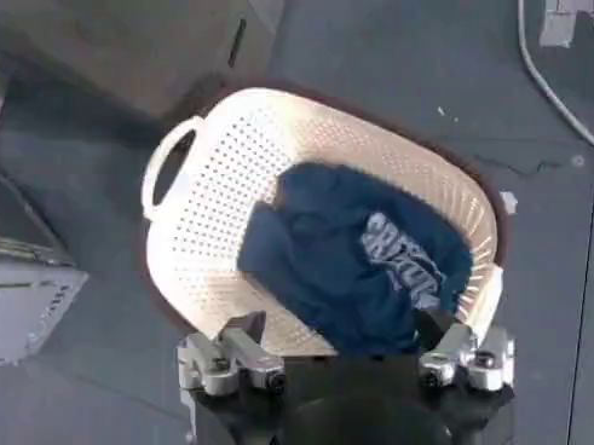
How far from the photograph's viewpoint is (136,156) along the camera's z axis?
0.61 metres

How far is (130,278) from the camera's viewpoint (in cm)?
58.2

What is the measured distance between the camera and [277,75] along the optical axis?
522 mm

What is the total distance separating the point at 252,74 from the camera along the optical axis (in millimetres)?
513

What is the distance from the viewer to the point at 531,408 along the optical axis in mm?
360

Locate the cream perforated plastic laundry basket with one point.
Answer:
(215, 194)

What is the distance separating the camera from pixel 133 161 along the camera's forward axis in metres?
0.61

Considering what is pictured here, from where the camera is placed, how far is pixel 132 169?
60.7cm

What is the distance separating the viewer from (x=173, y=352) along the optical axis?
53.3cm
